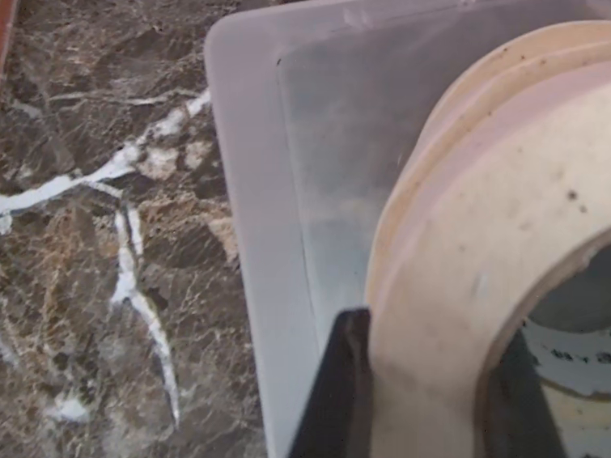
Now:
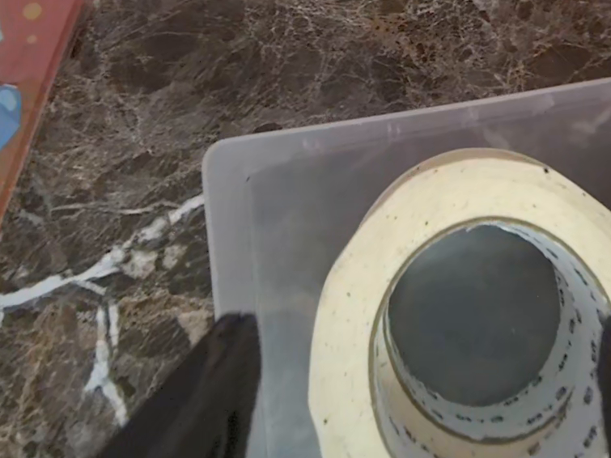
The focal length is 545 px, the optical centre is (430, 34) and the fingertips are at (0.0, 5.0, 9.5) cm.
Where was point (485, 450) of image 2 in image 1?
[595, 407]
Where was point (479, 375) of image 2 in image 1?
[579, 297]
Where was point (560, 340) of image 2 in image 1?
out of view
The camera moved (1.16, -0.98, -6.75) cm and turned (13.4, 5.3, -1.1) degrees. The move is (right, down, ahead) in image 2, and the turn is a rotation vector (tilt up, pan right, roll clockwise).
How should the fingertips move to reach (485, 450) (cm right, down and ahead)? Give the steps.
In image 1: (595, 407)
Lens distortion: small
With the camera's turn undone = (595, 407) rotated by (-13.4, -5.3, 1.1) degrees = (562, 624)
Disparity in y = 624 - 450 = 174 px
Pixels from centre = 624 - 34 = 590 px
Depth = (focal length · move down - pixels from centre · move ahead) / disparity = (545 · (-0.98) - 590 · (-6.75)) / 174 = (-534.1 - (-3982.5)) / 174 = 3448.4 / 174 = 19.8 cm
Right of the camera ≈ 2.0 cm
Down from the camera ≈ 14.2 cm
Offset = (right, down, depth) - fingertips = (2.0, 14.2, 19.8) - (0.0, 5.0, 9.5) = (2.0, 9.2, 10.3) cm
If I closed now, would that point be between the fingertips? no
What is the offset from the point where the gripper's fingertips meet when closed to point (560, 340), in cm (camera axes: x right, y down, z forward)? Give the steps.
In image 1: out of view, so can't triangulate
Estimated depth ≈ 22.9 cm
Right of the camera ≈ 5.5 cm
Down from the camera ≈ 12.0 cm
Offset = (right, down, depth) - fingertips = (5.5, 12.0, 22.9) - (0.0, 5.0, 9.5) = (5.5, 7.0, 13.4) cm
If I closed now, would that point be between the fingertips? no
